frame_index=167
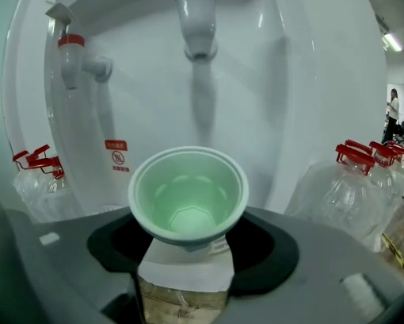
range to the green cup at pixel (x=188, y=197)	9.9 centimeters
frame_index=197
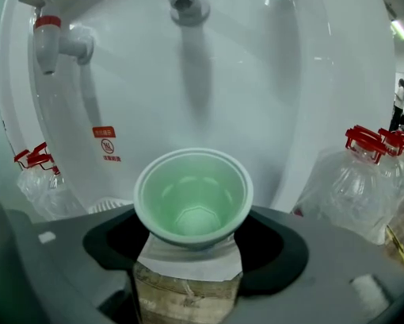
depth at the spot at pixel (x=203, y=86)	8.5 centimeters
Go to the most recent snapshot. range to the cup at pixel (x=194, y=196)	9.9 centimeters
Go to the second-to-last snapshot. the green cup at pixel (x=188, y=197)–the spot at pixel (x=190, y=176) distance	1.8 centimeters
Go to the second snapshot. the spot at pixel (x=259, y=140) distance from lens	11.0 centimeters
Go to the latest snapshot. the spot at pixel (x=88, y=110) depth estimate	9.1 centimeters
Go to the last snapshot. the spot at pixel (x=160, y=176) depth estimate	8.3 centimeters
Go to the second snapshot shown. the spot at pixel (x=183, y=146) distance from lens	11.5 centimeters
